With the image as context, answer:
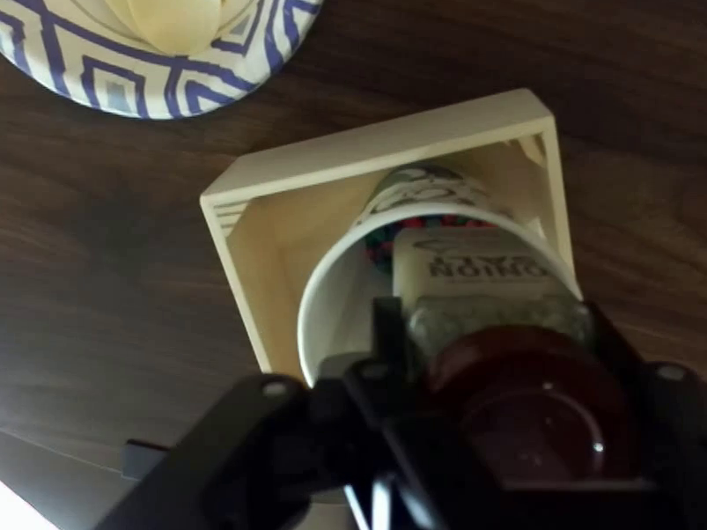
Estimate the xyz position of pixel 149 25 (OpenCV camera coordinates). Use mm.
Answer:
(-81, -96, 260)

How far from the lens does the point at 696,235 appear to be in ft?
0.964

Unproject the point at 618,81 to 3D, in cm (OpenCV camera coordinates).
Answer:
(11.1, -7.7, 27.0)

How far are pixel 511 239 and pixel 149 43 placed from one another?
0.172m

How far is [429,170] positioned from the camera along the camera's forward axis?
0.248 metres

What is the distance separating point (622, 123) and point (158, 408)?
27.6cm

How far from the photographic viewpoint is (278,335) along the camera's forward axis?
0.918 feet

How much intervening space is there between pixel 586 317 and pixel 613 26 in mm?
164

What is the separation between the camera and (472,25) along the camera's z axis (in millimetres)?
266

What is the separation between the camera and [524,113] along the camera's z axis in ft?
0.765

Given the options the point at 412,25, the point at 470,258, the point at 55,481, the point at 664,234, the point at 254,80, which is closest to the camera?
the point at 470,258

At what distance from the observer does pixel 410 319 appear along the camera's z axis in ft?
0.481

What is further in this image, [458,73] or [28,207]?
[28,207]

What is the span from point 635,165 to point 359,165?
0.436 ft

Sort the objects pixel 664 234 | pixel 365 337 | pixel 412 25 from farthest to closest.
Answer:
pixel 664 234
pixel 412 25
pixel 365 337

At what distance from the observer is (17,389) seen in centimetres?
36.1

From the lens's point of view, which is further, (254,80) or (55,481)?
(55,481)

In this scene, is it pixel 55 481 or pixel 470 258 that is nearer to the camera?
pixel 470 258

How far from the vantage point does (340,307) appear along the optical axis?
0.713 feet

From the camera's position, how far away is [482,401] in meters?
0.121

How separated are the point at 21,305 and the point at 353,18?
22.3 centimetres

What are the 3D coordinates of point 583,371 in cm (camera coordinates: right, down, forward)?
(4.3, 2.0, 12.1)

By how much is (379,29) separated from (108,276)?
0.586 feet
